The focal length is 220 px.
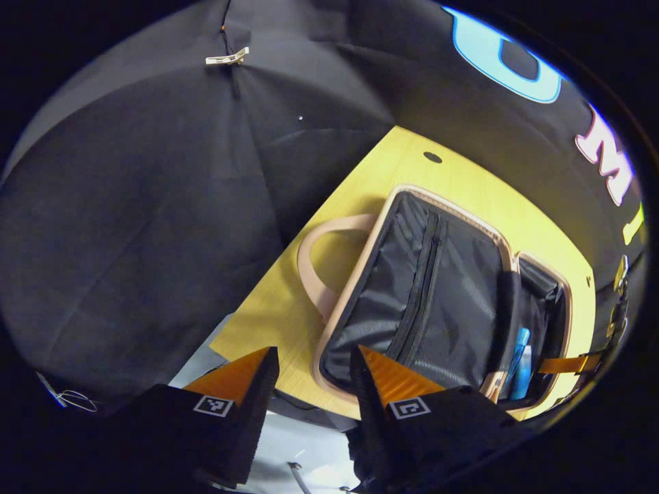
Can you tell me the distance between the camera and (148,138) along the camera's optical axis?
26.1 centimetres

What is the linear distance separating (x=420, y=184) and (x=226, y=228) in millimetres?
506

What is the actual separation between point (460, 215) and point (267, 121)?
490mm

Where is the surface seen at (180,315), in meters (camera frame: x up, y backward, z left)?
(-0.265, -0.594, 0.506)

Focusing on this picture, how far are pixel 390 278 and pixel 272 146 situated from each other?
1.574 feet

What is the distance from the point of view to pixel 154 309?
0.488m

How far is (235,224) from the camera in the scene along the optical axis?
560mm

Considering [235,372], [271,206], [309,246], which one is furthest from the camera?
[271,206]

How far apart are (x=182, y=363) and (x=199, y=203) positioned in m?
0.859

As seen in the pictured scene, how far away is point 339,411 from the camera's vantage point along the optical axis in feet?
0.605

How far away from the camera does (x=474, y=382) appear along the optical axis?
0.173 m

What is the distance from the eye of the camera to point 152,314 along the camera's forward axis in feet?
1.605

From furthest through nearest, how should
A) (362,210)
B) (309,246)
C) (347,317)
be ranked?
(362,210) > (309,246) > (347,317)

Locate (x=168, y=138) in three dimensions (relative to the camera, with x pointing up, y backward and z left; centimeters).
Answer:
(25.1, -30.0, 31.7)

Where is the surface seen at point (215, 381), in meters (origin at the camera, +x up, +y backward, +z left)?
(-0.076, -0.079, 0.056)

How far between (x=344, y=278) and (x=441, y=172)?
1.435 feet

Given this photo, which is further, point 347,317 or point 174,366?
point 174,366

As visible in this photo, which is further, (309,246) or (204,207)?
(204,207)

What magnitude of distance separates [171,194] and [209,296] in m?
0.430

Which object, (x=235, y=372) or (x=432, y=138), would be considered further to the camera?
(x=432, y=138)

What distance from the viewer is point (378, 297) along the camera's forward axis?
223mm

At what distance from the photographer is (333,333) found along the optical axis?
0.189 meters

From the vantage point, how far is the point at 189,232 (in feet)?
1.567
